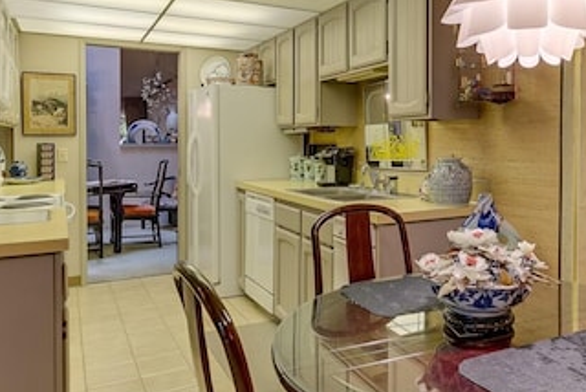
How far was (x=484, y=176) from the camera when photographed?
2733 millimetres

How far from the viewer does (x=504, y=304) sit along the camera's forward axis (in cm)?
121

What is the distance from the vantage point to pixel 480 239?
1252mm

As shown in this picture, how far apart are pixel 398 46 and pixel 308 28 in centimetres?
128

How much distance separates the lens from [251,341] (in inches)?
142

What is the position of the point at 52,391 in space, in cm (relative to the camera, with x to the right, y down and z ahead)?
(-78, 64, 199)

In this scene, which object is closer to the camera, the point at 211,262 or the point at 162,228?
the point at 211,262

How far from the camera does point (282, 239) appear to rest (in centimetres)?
362

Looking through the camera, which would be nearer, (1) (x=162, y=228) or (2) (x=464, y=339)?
(2) (x=464, y=339)

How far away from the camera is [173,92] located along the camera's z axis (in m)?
8.84

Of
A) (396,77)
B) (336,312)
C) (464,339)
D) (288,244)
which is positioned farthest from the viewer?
(288,244)

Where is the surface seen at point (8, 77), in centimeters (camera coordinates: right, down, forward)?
(-187, -82, 388)

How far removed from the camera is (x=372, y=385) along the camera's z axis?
1.10 m

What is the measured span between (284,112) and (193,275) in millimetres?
3478

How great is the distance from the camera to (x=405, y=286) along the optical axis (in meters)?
1.76

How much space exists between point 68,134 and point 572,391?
15.6 feet

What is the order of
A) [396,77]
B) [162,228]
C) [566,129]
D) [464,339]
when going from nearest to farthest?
[464,339] → [566,129] → [396,77] → [162,228]

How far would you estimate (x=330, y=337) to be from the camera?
138 cm

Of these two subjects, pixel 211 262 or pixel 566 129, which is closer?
pixel 566 129

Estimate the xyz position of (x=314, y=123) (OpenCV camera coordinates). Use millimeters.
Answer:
(182, -561, 4009)

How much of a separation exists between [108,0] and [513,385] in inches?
138

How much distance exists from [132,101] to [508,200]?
24.2 feet

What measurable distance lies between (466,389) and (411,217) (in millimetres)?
1629
